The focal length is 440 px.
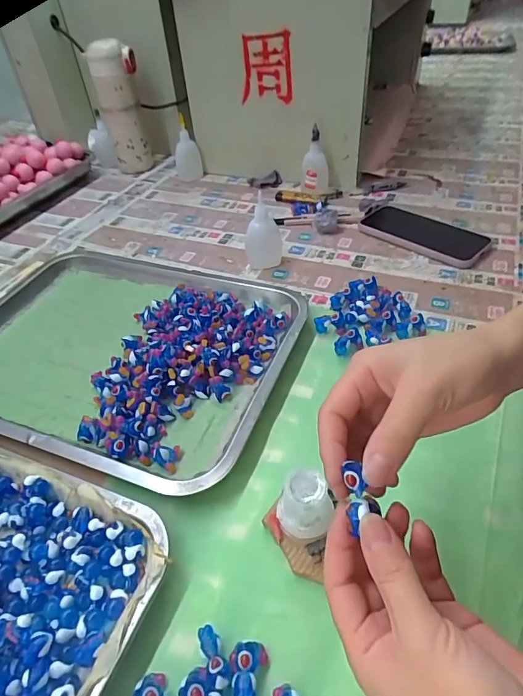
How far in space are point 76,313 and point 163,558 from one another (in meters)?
0.338

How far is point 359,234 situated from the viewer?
1.992 ft

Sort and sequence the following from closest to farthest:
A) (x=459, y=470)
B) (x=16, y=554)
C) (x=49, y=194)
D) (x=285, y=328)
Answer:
(x=16, y=554) < (x=459, y=470) < (x=285, y=328) < (x=49, y=194)

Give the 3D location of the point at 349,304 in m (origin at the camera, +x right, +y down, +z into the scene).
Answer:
(0.097, -0.048, 0.483)

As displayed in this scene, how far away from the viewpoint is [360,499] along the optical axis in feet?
0.705

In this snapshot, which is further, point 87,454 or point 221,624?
point 87,454

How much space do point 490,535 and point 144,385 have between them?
296 mm

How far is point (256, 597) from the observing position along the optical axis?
0.278 meters

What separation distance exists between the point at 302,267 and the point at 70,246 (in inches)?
13.98

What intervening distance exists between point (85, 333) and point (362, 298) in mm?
313

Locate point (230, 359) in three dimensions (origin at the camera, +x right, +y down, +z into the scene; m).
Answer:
(-0.029, 0.011, 0.416)

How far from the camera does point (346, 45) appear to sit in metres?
0.658

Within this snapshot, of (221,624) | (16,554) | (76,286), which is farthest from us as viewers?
(76,286)

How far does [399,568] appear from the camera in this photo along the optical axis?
0.194m

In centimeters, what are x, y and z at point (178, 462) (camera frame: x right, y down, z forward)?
(-6.8, 9.4, 35.4)

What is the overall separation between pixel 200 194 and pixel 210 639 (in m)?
0.668

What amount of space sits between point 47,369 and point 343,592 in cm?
36.9

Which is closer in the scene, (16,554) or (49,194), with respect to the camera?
(16,554)

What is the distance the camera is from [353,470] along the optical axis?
21.8cm

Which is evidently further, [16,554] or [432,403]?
[16,554]

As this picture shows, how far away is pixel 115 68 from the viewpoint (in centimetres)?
74.1

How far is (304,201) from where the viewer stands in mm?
683

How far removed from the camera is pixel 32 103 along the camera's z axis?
917 millimetres
